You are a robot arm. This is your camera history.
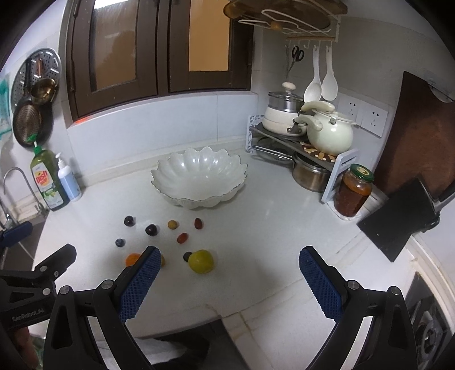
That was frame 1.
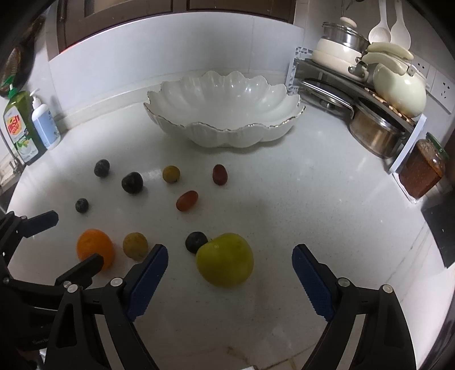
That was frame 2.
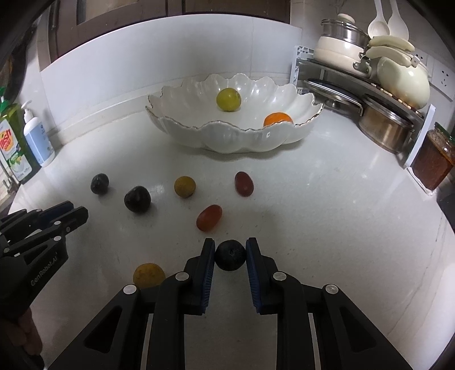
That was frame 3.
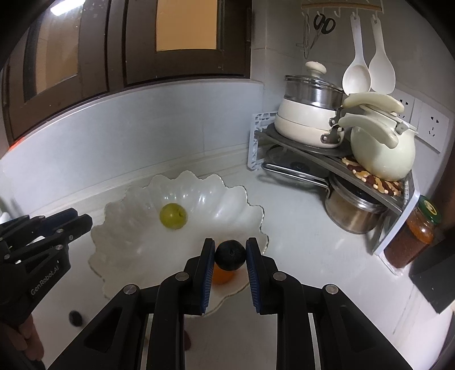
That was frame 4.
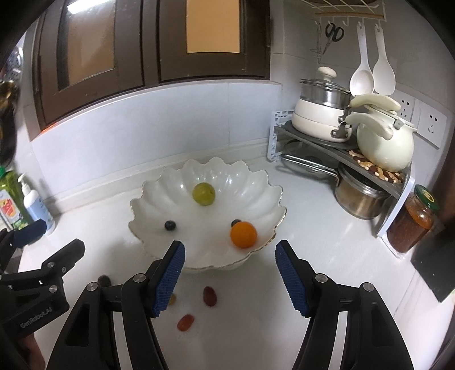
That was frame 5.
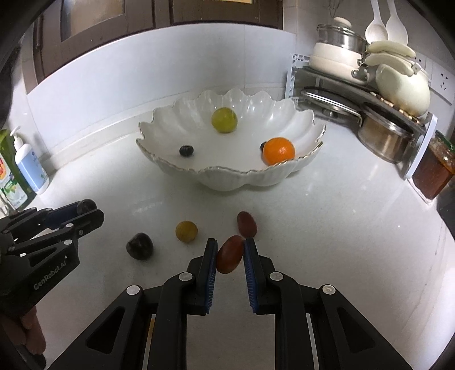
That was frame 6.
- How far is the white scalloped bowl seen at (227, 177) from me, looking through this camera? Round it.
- The depth of the white scalloped bowl seen at (227, 177) is 16 cm.
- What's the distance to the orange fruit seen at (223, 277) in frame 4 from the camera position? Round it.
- Along the camera's viewing axis, the orange fruit seen at (223, 277) in frame 4 is 22 cm out.
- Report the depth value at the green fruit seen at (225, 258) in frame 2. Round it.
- Seen from the camera, the green fruit seen at (225, 258) in frame 2 lies at a depth of 12 cm.
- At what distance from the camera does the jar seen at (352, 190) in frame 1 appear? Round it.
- The photo places the jar seen at (352, 190) in frame 1 at a depth of 39 cm.
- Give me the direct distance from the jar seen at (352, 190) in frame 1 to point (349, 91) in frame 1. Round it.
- distance from the jar seen at (352, 190) in frame 1 to point (349, 91) in frame 1 is roughly 35 cm
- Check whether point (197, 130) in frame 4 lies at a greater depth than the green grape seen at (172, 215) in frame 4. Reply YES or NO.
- YES.
